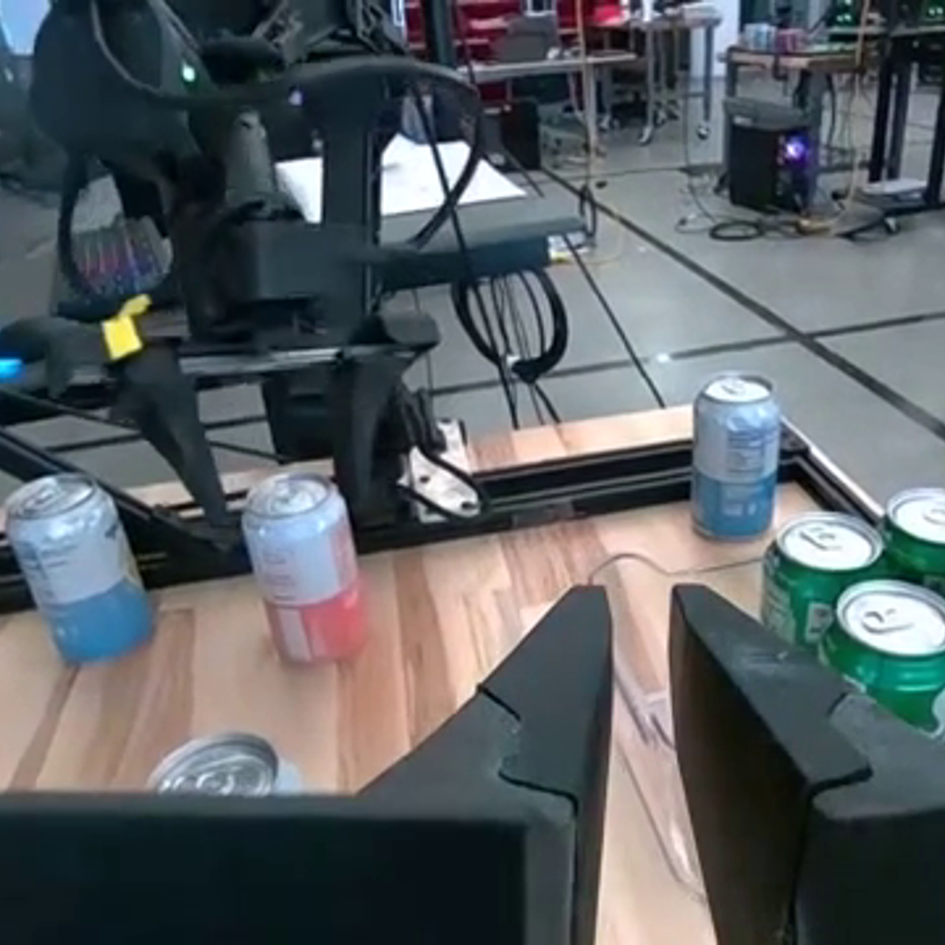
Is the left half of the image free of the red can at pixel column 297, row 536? No.
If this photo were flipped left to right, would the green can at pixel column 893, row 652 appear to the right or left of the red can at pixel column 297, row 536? Left.
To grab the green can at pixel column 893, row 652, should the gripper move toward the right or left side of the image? Right.
